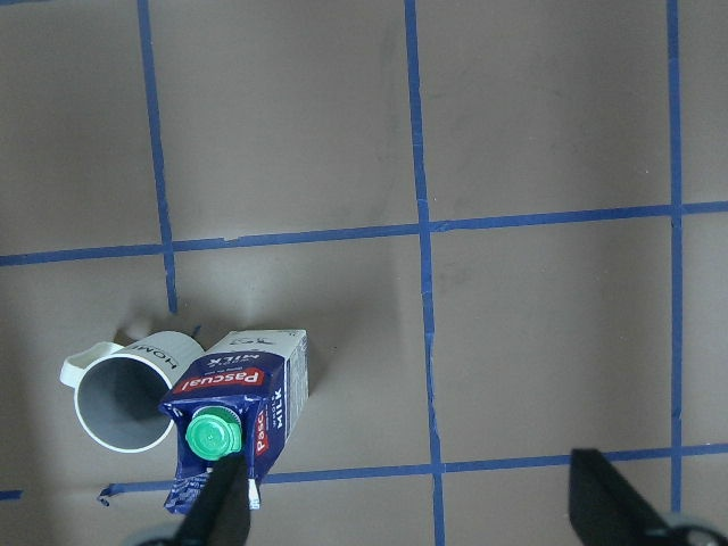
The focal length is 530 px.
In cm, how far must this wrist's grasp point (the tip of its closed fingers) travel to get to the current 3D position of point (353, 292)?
34.9

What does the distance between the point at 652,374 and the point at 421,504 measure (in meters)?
0.26

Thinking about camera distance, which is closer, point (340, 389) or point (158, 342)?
point (158, 342)

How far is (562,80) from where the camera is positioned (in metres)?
0.48

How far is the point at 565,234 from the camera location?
0.50 meters

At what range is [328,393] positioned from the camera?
51.8 cm

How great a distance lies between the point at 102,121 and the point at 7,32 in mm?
118

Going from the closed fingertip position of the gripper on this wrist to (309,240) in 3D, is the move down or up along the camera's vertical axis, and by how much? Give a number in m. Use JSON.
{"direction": "up", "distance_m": 0.088}

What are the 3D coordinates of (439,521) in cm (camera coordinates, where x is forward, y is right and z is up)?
(53.3, 7.4, -25.0)

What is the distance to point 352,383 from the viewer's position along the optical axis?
1.696 ft

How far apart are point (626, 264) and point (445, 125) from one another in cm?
21.6

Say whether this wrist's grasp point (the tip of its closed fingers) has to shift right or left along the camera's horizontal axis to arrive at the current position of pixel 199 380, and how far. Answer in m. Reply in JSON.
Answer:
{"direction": "left", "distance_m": 0.123}

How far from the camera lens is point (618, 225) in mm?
496

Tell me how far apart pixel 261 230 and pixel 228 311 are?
0.09m

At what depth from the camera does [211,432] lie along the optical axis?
1.056 feet

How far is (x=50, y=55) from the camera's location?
483 mm

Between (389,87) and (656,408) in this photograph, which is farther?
(656,408)

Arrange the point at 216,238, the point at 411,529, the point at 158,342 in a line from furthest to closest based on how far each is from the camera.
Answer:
the point at 411,529
the point at 216,238
the point at 158,342

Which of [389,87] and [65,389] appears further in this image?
[65,389]

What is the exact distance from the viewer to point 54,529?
1.768 ft

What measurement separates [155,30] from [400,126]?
0.24 metres

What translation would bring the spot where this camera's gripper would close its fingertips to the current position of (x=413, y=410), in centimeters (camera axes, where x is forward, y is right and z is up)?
(35.9, 3.4, -7.7)

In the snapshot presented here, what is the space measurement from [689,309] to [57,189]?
612 mm

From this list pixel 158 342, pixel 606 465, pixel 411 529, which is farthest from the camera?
pixel 411 529

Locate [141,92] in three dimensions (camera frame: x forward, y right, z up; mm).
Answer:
(487, -207, 166)

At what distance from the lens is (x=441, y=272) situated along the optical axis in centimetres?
50.3

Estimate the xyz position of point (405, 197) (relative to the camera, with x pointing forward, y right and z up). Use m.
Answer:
(0.495, 0.037, 0.071)
